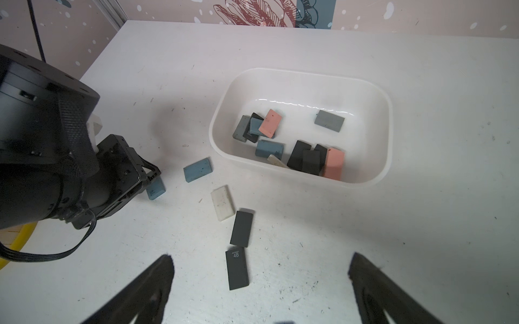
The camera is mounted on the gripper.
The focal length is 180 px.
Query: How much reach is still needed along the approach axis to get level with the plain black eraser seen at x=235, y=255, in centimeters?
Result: Approximately 10.6 cm.
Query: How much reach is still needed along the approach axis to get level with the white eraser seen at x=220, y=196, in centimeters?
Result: Approximately 16.9 cm.
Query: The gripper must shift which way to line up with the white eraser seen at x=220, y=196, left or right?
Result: That's left.
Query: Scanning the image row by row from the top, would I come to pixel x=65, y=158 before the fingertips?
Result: Yes.
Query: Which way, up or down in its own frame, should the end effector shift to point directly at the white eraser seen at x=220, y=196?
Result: To aim directly at the white eraser seen at x=220, y=196, the end effector must shift, in its own frame, down.
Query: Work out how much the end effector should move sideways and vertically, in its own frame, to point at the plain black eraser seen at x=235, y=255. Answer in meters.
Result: Go 0.035 m to the left and 0.133 m down.
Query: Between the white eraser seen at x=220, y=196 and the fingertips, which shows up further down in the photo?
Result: In the photo, the fingertips appear further down.
